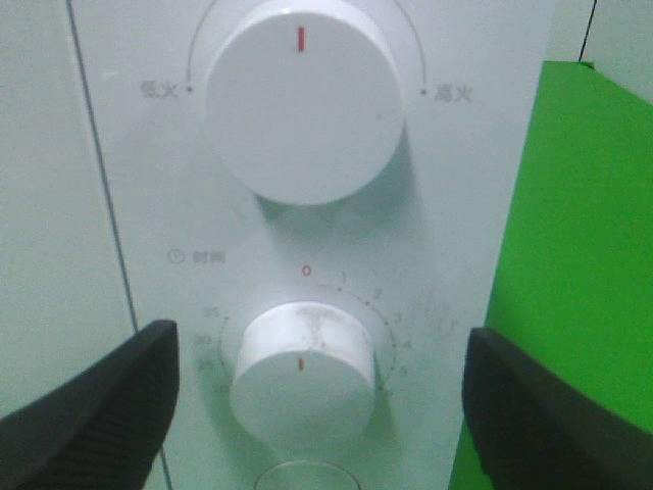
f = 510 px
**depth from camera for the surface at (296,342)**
It's roughly 11.9 centimetres from the lens.

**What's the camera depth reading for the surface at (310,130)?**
The depth is 9.2 centimetres.

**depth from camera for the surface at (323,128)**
Close to 9.1 centimetres.

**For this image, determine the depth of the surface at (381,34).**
9.7 centimetres or so.

